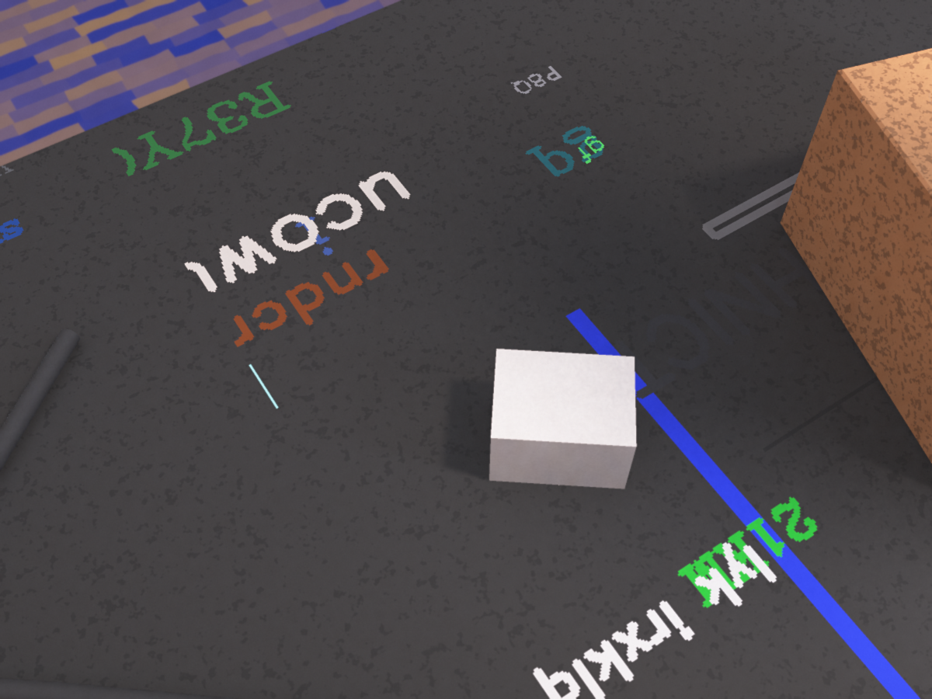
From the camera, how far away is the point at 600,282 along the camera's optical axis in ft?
1.125

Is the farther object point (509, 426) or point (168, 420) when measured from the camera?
point (168, 420)

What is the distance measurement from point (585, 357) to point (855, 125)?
0.100m

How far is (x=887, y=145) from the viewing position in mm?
287

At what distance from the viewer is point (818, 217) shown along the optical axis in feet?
1.087

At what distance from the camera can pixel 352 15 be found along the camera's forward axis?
1.330m

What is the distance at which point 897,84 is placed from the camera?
29.6 cm

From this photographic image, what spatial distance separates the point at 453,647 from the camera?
0.910ft

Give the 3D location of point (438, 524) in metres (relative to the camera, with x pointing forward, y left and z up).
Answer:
(0.296, 0.008, -0.049)

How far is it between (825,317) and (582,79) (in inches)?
5.06

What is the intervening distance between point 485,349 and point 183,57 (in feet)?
3.545

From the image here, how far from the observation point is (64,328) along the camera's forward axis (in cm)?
33.3

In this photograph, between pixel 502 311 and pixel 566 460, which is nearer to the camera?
pixel 566 460

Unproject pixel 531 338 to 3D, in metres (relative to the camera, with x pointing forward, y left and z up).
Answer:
(0.331, -0.020, 0.004)

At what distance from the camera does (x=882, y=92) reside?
0.295 m

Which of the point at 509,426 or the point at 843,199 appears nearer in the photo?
the point at 509,426

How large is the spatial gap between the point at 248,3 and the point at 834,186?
116.2 centimetres
